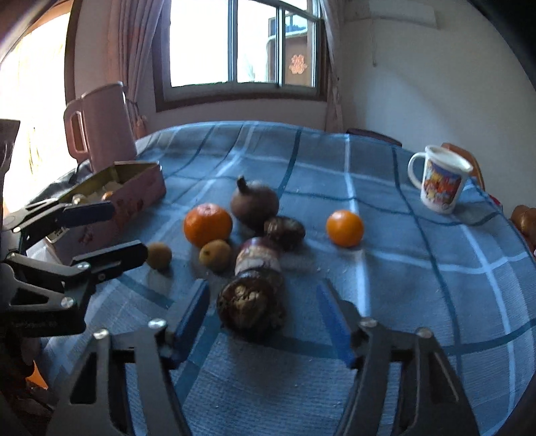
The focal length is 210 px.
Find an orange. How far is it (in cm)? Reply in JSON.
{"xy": [207, 223], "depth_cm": 17.6}
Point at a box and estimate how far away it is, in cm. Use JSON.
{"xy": [136, 185], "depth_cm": 23.1}
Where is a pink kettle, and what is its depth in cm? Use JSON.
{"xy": [101, 137], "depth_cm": 34.2}
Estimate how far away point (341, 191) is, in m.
0.29
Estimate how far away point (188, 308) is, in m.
0.08
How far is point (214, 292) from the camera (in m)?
0.15
